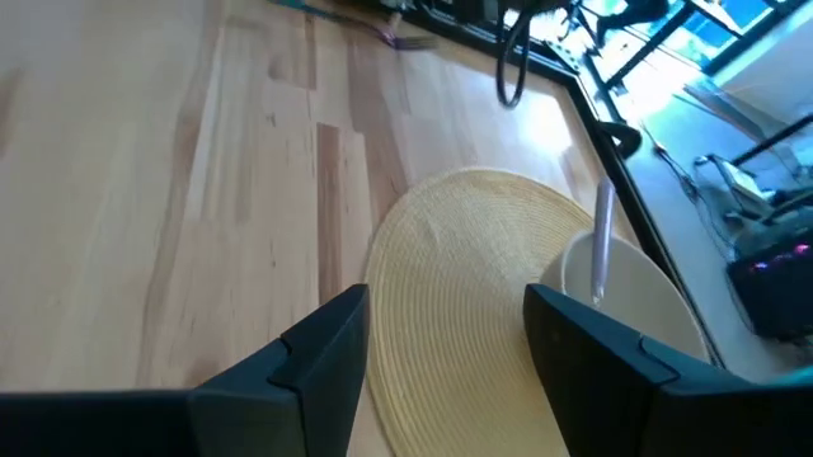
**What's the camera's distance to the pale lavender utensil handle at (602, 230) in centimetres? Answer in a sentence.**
The camera is 31.1 centimetres from the pale lavender utensil handle at (602, 230).

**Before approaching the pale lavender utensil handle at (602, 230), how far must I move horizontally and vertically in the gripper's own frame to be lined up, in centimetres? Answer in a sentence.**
Aligning the claw with the pale lavender utensil handle at (602, 230) in gripper coordinates takes 13.1 centimetres right and 5.4 centimetres down.

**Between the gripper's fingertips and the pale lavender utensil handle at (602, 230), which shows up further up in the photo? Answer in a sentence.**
In the photo, the pale lavender utensil handle at (602, 230) appears further up.

